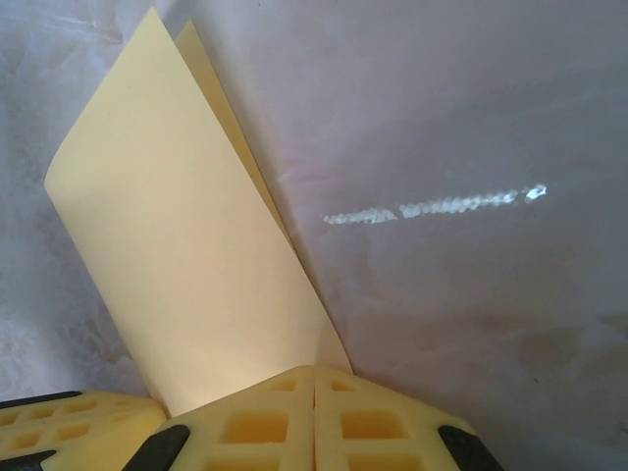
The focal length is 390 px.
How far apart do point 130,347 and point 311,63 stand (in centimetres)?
12.5

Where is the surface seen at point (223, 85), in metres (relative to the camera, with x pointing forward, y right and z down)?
(0.093, -0.022, -0.037)

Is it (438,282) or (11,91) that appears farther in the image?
(11,91)

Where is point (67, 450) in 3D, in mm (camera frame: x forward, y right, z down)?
(112, -73, 62)

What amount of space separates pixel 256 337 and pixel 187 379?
4.1cm

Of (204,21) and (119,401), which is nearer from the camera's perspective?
(204,21)

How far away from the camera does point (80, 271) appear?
15.8 cm

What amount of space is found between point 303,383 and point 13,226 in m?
0.192

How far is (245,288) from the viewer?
0.336 feet

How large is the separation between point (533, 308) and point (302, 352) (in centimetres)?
5.3

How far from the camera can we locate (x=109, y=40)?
115mm

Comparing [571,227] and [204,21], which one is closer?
[571,227]

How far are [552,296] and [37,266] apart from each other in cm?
21.2

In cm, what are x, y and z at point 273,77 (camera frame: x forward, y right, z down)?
(8.4, -0.9, -3.6)

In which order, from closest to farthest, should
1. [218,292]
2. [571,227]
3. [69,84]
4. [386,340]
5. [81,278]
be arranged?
[571,227], [386,340], [218,292], [69,84], [81,278]

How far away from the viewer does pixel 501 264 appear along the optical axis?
65mm

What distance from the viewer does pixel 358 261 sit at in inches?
3.19

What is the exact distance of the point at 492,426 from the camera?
0.071 metres

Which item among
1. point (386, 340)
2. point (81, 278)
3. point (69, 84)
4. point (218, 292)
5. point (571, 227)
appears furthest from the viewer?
point (81, 278)

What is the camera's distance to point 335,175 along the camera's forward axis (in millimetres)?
80

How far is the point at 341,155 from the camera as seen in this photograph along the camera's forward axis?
78 mm

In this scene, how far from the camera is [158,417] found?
13.7 centimetres

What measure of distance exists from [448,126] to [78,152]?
132 mm
